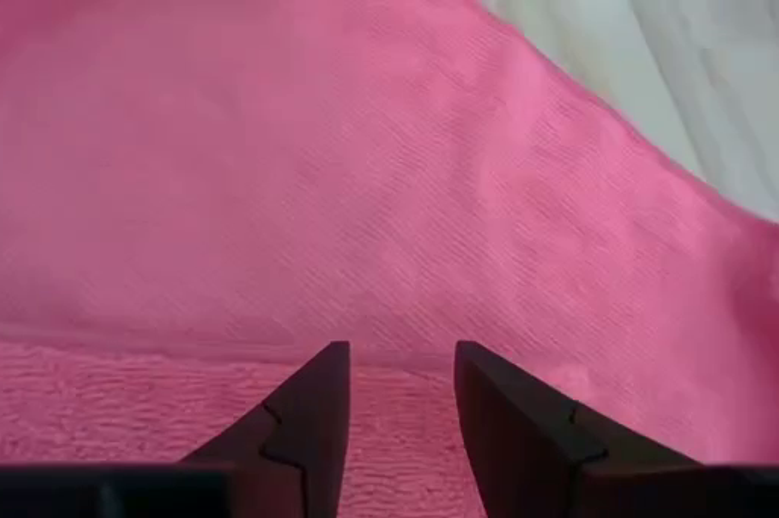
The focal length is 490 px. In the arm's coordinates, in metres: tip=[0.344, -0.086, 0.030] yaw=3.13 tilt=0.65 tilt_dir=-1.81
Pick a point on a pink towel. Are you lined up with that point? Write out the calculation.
Pink towel: pixel (209, 184)
Where the gripper would land, going straight down: (378, 371)
Offset right in the picture ≈ -0.054 m
Offset up in the picture ≈ 0.054 m
Picture right, in the arm's axes = (cos(yaw), sin(yaw)) = (cos(3.13), sin(3.13)) = (-1.000, 0.012)
Picture up, in the arm's axes = (-sin(yaw), cos(yaw)) = (-0.012, -1.000)
Move = offset right · picture right + offset up · picture up = -0.054 · (-1.000, 0.012) + 0.054 · (-0.012, -1.000) = (0.053, -0.055) m
Target = tip + move = (0.344, -0.086) + (0.053, -0.055) = (0.397, -0.141) m
Distance to move = √(0.053² + (-0.055)²) = 0.076 m
Lined up (within 0.02 m)? 0.076 ≥ 0.02, so no
